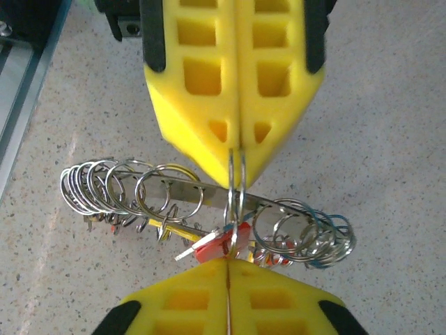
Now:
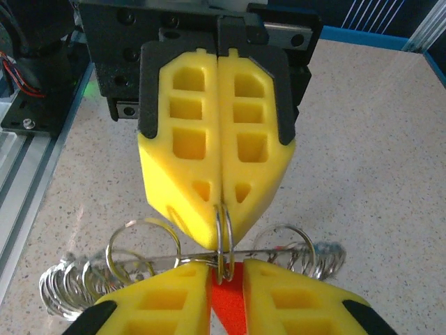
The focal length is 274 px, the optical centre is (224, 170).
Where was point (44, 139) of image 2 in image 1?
[25, 52]
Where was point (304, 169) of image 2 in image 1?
[331, 120]
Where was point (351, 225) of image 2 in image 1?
[373, 188]
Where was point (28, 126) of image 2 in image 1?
[3, 32]
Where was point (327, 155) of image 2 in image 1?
[358, 106]
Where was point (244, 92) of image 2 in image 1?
moved
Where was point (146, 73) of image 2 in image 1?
moved
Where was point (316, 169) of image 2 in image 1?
[344, 122]
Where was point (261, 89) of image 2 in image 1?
moved
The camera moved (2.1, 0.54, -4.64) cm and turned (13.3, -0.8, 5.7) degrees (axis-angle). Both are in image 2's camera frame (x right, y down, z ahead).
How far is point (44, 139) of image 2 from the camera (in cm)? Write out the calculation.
Match in image 1: (25, 52)
Lens distortion: small
With the camera's turn undone = (25, 52) rotated by (-13.3, 0.8, -5.7) degrees = (35, 141)
Shift in x = 35 - 44 = -9 px, too small to triangulate
Estimated depth ≈ 35.9 cm
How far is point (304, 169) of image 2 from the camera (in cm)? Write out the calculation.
Match in image 1: (331, 120)
Lens distortion: small
With the camera's turn undone = (331, 120) rotated by (-13.3, 0.8, -5.7) degrees = (331, 174)
Shift in x = 331 - 304 = 27 px
Pixels from centre = 331 - 224 = 107 px
Depth = (focal length · move right - pixels from centre · move ahead) / shift = (274 · 2.1 - 107 · (-4.64)) / 27 = (575.4 - (-496.48)) / 27 = 1071.88 / 27 = 39.7 cm
